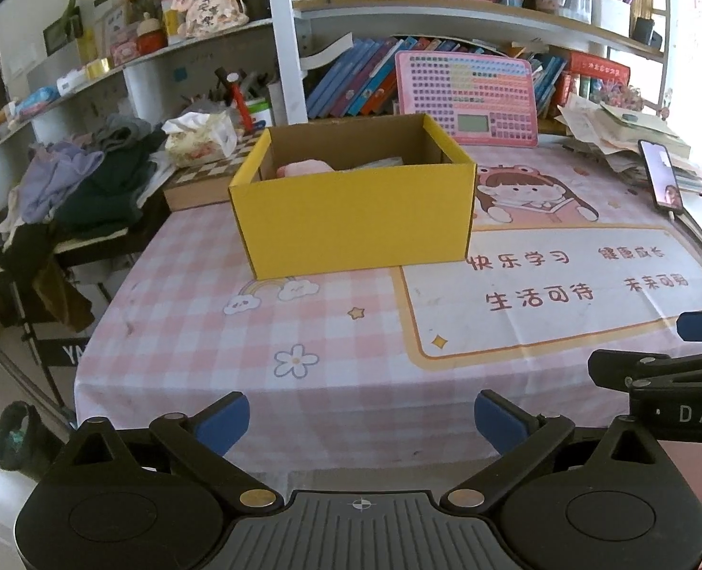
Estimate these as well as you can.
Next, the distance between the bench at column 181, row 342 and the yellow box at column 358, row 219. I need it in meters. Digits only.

0.219

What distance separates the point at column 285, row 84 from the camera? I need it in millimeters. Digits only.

639

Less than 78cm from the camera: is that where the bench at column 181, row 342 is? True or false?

True.

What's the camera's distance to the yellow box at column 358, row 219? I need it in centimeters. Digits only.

34.7

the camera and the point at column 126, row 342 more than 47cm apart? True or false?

False.

